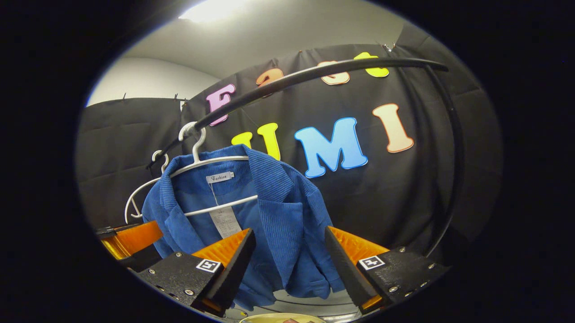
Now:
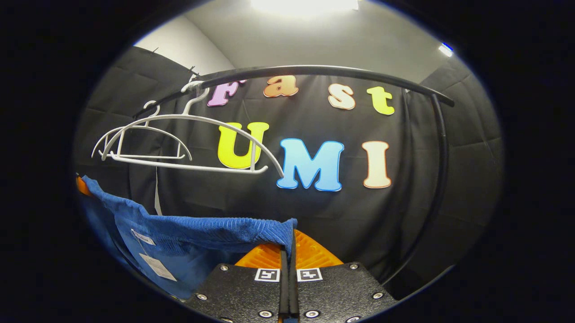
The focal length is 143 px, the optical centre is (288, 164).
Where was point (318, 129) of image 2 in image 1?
[325, 111]
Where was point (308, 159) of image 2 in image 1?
[326, 143]
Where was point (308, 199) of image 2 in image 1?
[340, 180]
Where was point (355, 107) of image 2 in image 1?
[350, 79]
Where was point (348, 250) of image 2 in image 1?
[393, 220]
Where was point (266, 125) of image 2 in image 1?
[274, 125]
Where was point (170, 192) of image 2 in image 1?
hidden
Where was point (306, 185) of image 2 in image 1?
[334, 168]
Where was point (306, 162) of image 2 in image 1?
[326, 146]
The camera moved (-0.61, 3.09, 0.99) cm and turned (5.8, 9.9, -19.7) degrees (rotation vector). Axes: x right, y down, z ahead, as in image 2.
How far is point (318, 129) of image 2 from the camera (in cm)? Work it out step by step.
Same point in image 1: (325, 111)
Lens distortion: too large to triangulate
Depth ≈ 75.7 cm
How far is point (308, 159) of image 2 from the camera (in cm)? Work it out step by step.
Same point in image 1: (326, 143)
Lens distortion: small
Corrected for the turn = (326, 143) rotated by (-5.8, -9.9, 19.7) degrees = (303, 167)
Shift in y = 167 − 159 = 8 px, too small to triangulate
Depth ≈ 74.8 cm
